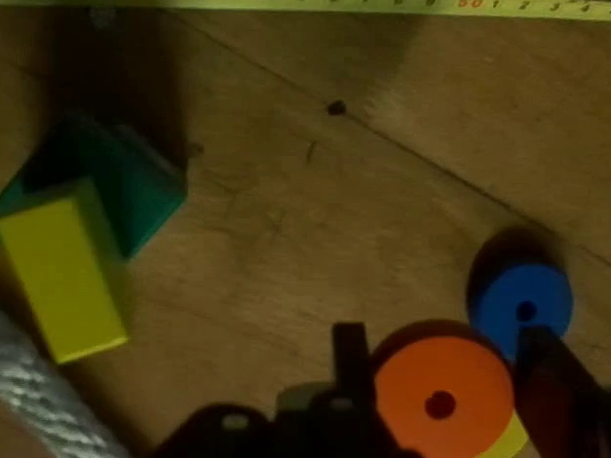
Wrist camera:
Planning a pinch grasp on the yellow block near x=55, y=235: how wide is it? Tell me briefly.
In reality, the yellow block near x=55, y=235 is 2.2 cm wide.

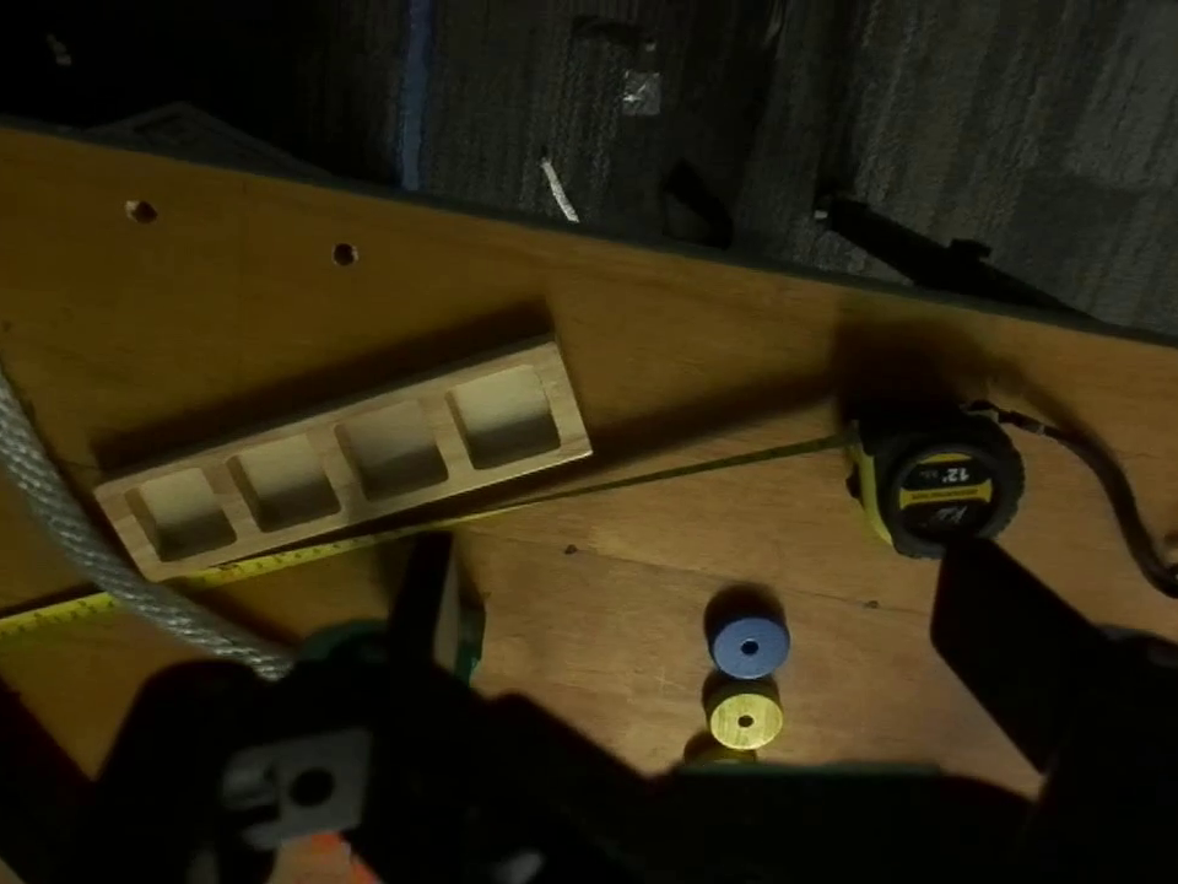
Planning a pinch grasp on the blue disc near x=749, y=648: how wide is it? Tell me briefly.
In reality, the blue disc near x=749, y=648 is 3.6 cm wide.

